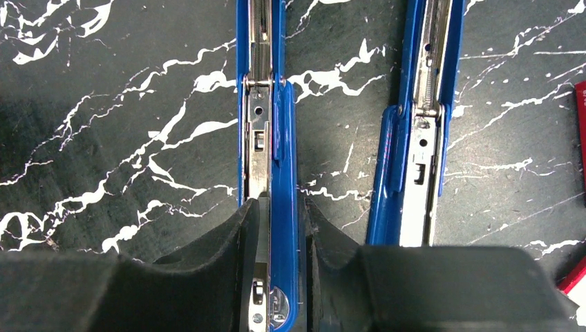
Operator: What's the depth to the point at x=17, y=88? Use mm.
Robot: 202 mm
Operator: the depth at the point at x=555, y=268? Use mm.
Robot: 164 mm
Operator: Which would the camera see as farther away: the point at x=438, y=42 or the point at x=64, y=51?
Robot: the point at x=64, y=51
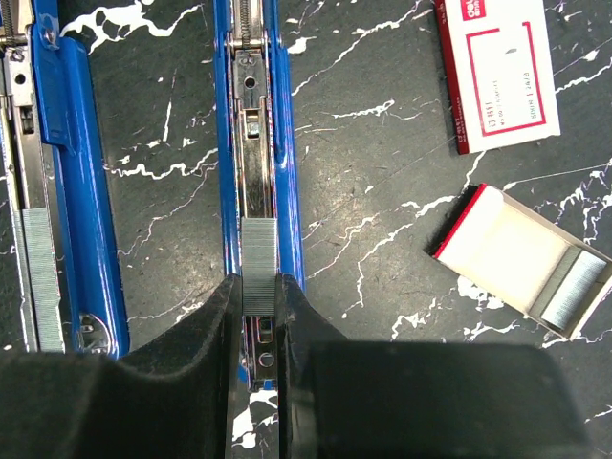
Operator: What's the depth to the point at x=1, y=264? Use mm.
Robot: 184 mm
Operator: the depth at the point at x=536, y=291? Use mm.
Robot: 194 mm
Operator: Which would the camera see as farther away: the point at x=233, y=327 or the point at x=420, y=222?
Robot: the point at x=420, y=222
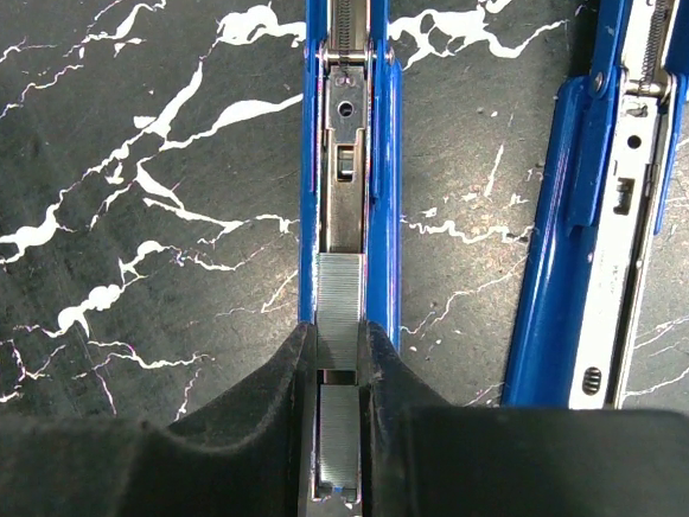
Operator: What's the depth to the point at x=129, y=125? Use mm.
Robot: 186 mm
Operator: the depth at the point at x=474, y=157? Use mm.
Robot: 173 mm
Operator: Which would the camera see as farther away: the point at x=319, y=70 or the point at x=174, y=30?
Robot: the point at x=174, y=30
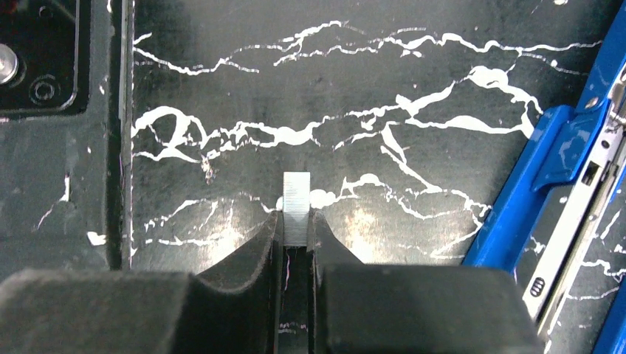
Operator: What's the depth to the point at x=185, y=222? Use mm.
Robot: 152 mm
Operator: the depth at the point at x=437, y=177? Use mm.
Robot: 161 mm
